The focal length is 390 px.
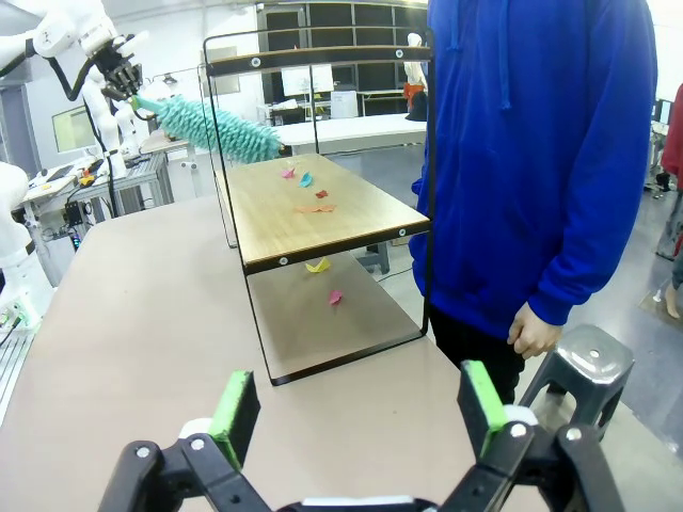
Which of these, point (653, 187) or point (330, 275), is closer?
point (330, 275)

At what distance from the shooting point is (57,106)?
4359mm

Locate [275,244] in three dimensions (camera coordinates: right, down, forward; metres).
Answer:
(-0.065, -0.019, 0.381)

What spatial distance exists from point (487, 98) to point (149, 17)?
21.564 ft

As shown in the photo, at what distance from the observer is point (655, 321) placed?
1.577 m

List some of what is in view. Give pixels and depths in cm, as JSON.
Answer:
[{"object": "shelf", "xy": [321, 220], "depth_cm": 42.9}, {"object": "grey stool", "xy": [587, 363], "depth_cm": 92.9}, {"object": "blue hoodie", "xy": [534, 160], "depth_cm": 43.5}]

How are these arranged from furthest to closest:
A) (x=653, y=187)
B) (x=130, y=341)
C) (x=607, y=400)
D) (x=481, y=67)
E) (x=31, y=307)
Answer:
1. (x=653, y=187)
2. (x=607, y=400)
3. (x=31, y=307)
4. (x=130, y=341)
5. (x=481, y=67)

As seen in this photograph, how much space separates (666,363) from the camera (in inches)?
51.56

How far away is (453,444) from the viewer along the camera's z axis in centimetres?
34.1

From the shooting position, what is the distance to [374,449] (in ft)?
1.135

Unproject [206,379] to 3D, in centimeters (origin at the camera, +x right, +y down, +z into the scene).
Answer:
(-16.6, 14.3, 44.1)

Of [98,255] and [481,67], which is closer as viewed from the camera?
[481,67]

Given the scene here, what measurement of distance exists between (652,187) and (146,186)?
522.6cm

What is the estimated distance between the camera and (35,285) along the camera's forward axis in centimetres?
76.0

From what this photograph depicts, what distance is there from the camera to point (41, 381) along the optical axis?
1.389 feet

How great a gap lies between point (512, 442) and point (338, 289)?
0.521 m

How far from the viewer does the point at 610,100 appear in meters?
0.330

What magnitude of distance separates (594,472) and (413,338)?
1.385ft
